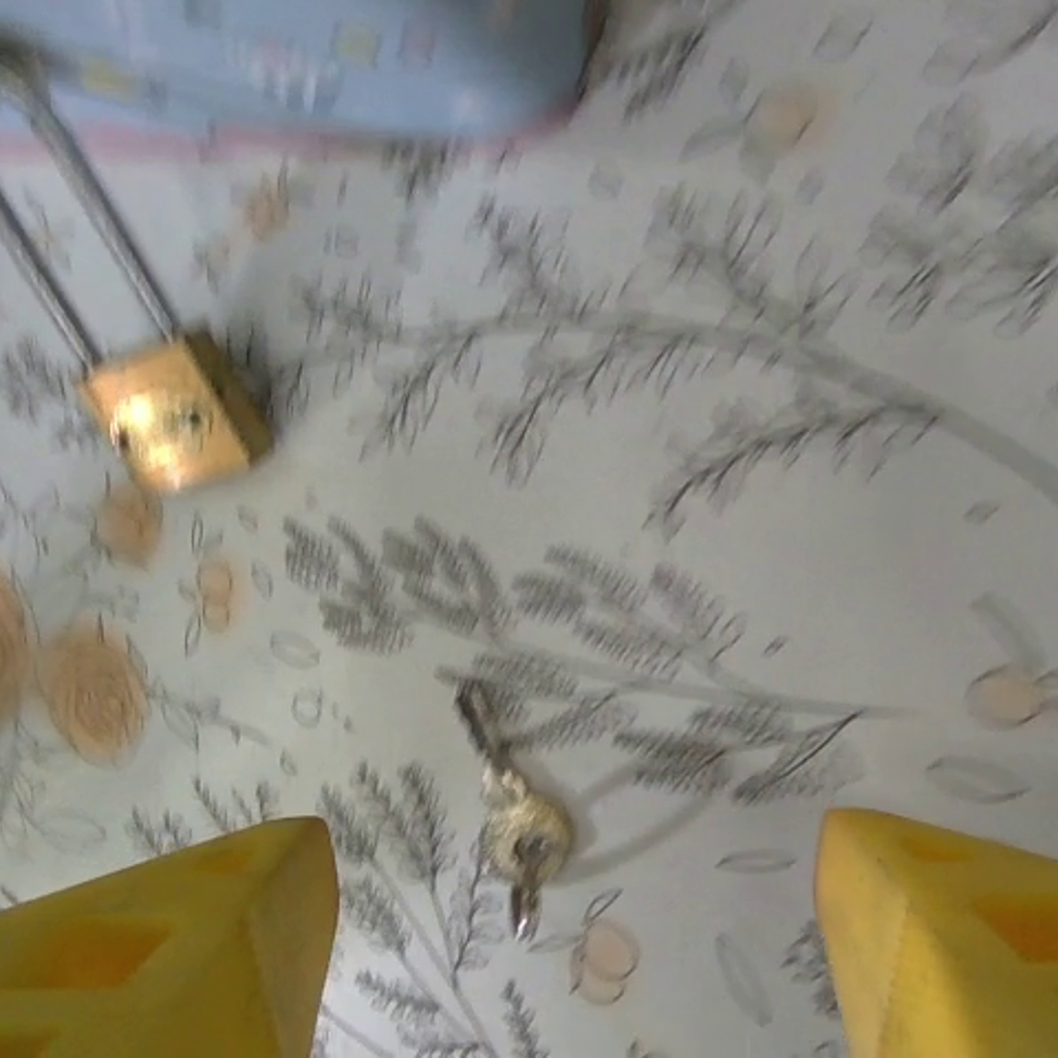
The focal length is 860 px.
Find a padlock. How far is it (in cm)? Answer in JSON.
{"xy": [170, 406], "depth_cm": 14.9}
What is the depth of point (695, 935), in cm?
13.4
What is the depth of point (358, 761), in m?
0.157
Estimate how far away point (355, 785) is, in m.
0.158
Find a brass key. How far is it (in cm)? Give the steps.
Location: (527, 836)
Endpoints: (472, 682), (545, 883)
Span in pixels = √((545 - 472)² + (883 - 682)²) = 214 px
Physical span ≈ 3.6 cm
Distance = focal length · physical span / span in pixels = 860 · 3.6 / 214 = 14.5 cm
